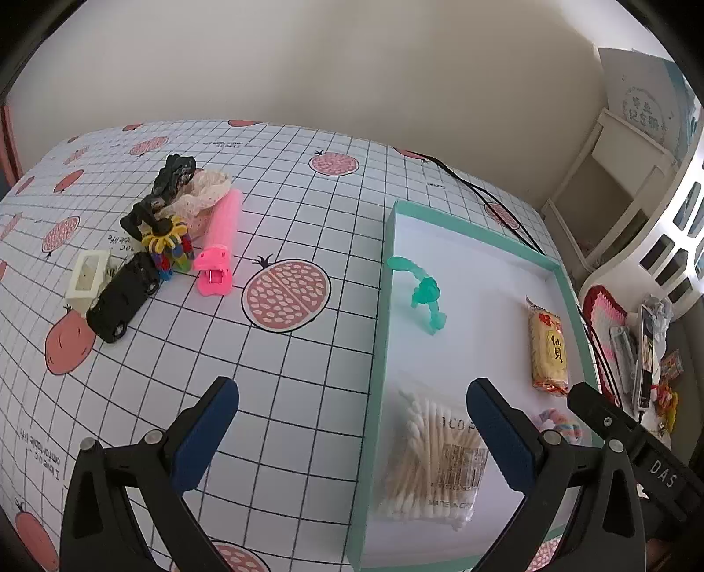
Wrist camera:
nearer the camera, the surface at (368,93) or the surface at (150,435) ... the surface at (150,435)
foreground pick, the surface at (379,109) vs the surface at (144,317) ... the surface at (144,317)
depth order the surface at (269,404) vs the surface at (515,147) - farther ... the surface at (515,147)
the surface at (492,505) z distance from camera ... 13.1 cm
